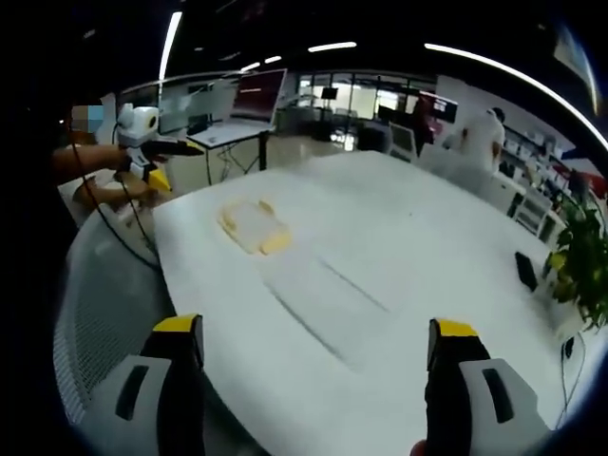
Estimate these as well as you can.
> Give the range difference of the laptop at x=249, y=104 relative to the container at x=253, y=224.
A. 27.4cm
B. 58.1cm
A.
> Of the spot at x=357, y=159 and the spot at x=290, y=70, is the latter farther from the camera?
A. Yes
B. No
A.
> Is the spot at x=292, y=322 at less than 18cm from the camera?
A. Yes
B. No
B.
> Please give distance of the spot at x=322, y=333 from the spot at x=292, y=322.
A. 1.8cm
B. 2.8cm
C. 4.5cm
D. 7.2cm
C.
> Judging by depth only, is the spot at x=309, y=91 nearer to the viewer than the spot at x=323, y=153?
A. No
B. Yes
A.
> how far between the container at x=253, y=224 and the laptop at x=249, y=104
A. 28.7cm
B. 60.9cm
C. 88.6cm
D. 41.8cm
B.
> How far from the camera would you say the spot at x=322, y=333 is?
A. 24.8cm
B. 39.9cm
A.
